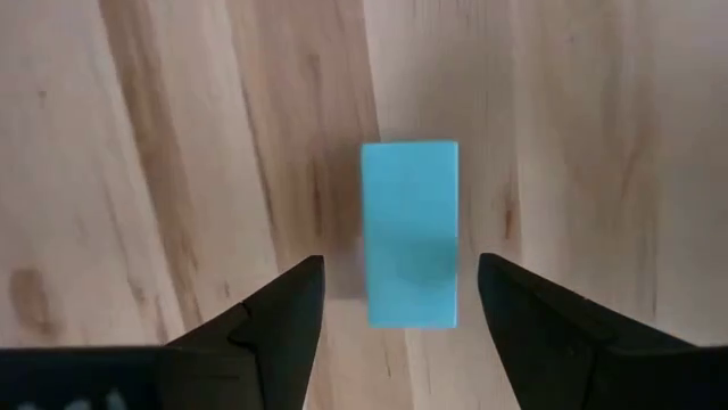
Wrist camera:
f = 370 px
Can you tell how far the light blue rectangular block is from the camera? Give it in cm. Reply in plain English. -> The distance from the camera to the light blue rectangular block is 11.6 cm.
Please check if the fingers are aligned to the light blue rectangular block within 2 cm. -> yes
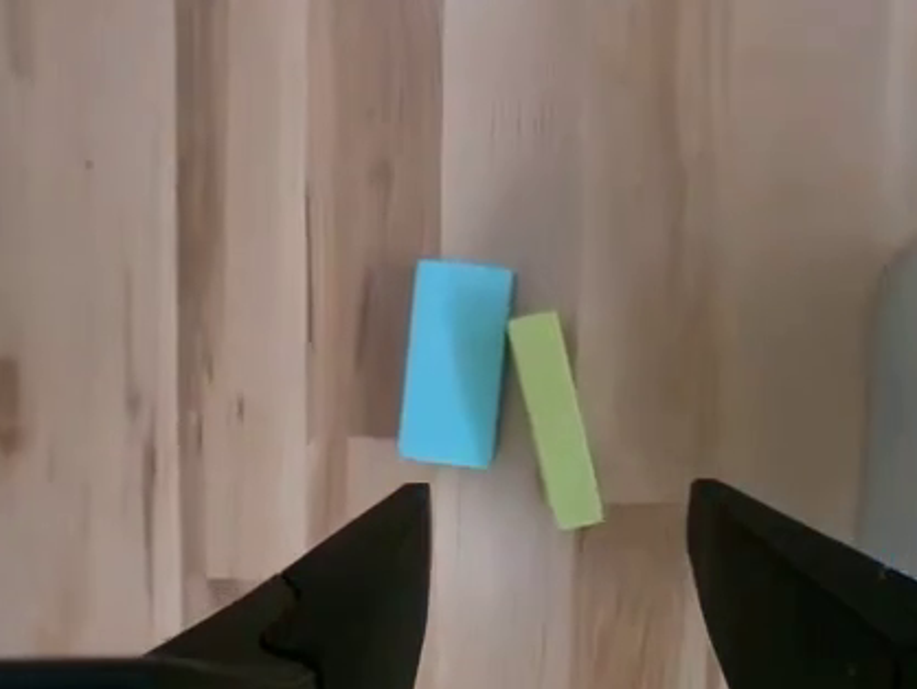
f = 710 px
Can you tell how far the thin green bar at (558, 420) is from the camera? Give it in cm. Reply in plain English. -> The distance from the camera to the thin green bar at (558, 420) is 20.1 cm.
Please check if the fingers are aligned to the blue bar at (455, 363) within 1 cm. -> no
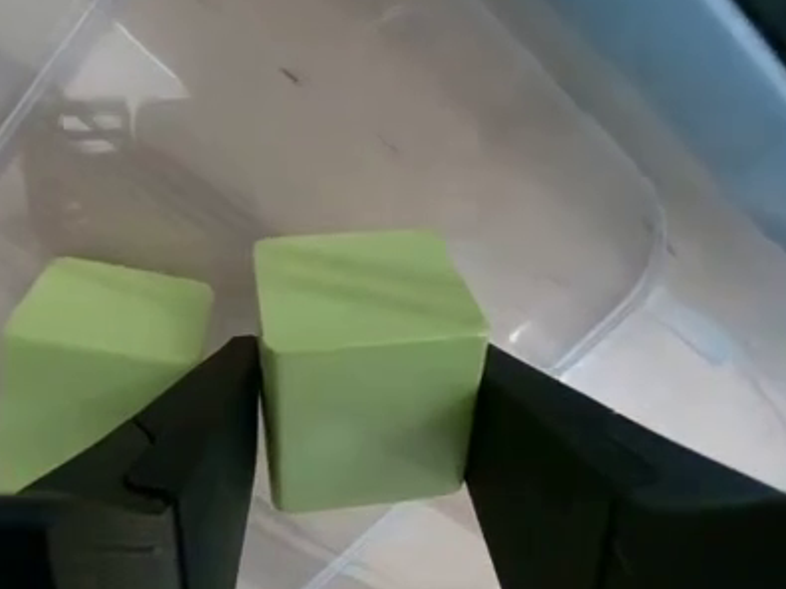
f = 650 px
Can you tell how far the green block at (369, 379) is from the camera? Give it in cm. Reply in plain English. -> The distance from the camera to the green block at (369, 379) is 8.6 cm.
